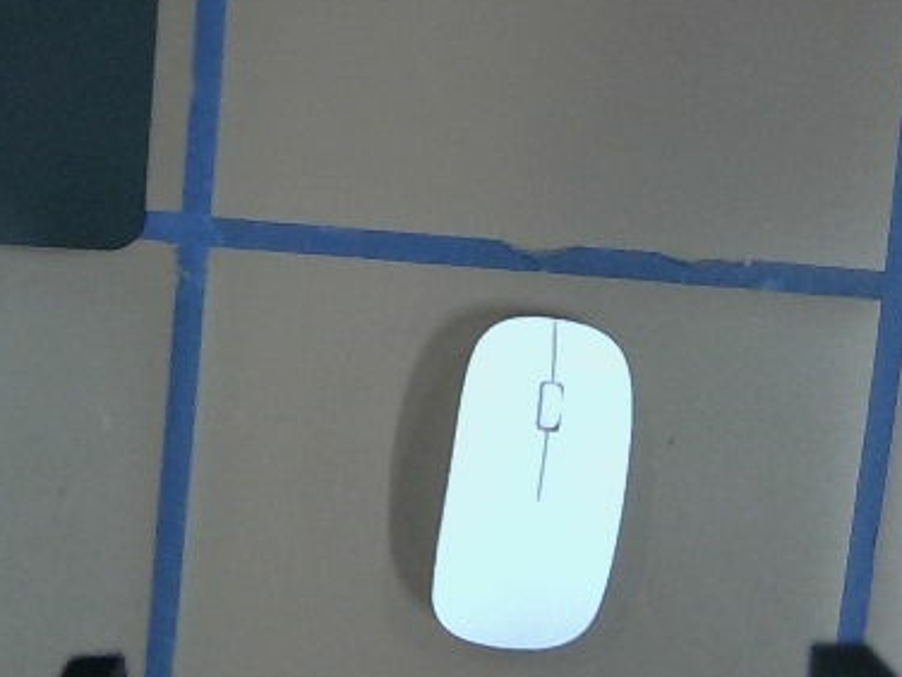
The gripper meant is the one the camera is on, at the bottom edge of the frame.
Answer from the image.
I need to move sideways to line up with the mouse @ (538, 481), and the move is 4 cm right.
Counting only the direction the gripper points, the mouse @ (538, 481) is ahead of the jaw tips by 20 cm.
